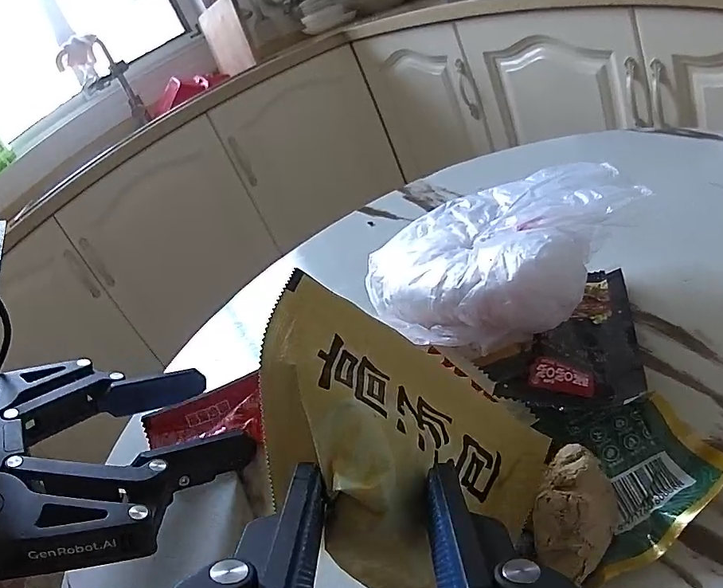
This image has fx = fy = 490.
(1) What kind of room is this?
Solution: A kitchen
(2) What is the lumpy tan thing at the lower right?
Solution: A piece of ginger
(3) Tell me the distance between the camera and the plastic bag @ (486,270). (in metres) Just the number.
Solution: 0.164
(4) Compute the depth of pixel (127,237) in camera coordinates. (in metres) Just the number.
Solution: 1.101
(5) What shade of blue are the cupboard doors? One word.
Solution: Cream
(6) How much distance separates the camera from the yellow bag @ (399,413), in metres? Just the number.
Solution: 0.117
